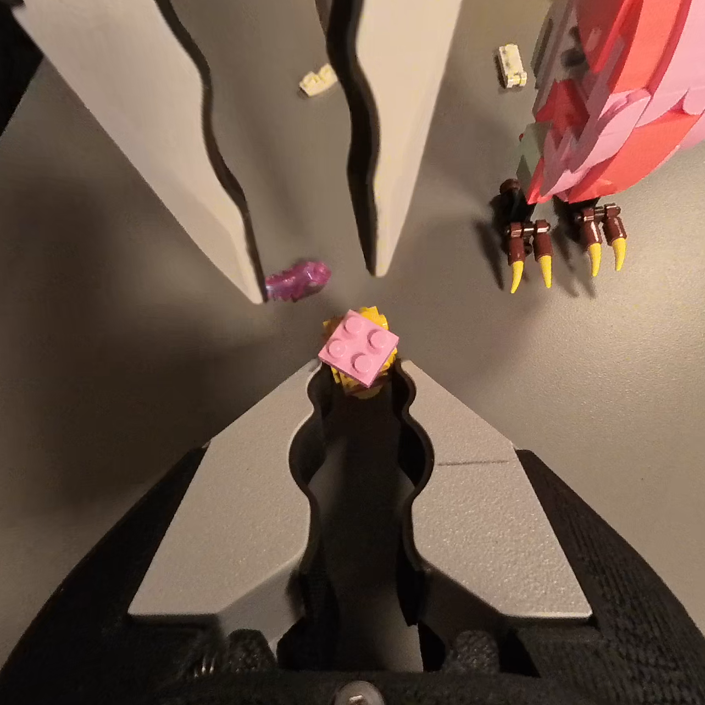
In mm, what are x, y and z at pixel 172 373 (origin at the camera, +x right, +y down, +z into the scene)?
(-65, 10, 164)

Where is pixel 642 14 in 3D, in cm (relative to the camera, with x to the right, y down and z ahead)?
(5.5, -6.2, 9.0)

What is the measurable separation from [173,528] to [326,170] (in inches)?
6.42

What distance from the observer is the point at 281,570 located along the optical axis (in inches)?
2.61

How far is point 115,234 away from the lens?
0.635 ft

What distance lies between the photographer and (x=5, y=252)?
19.5 cm

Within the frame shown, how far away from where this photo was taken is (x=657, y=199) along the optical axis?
6.93 inches

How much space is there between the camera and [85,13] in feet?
0.250

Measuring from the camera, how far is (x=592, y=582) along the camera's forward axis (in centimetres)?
6.3

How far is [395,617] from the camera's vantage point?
122mm

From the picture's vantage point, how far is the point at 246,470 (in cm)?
8.8

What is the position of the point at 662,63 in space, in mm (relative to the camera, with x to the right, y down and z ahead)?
(64, -58, 97)

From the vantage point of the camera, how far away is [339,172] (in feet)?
0.645
